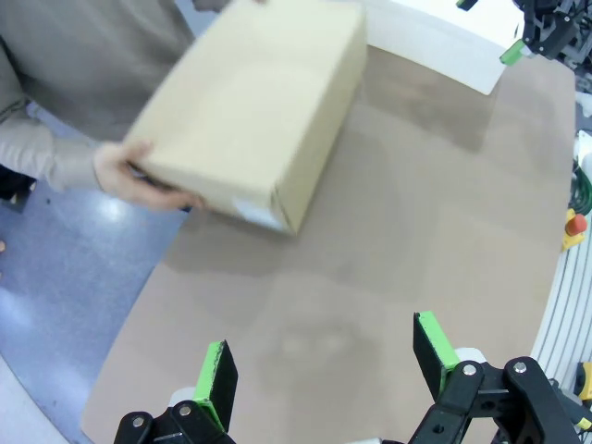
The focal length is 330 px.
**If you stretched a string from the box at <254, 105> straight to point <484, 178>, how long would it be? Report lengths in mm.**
Estimated: 404 mm.

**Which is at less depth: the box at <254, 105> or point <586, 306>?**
The box at <254, 105> is nearer.

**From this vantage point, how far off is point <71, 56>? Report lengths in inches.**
Roughly 14.0 in.

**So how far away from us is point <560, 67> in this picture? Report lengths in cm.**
Point <560, 67> sits about 59.3 cm away.

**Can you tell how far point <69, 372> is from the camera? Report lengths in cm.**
128.7 cm, roughly.

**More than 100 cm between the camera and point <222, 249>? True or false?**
false

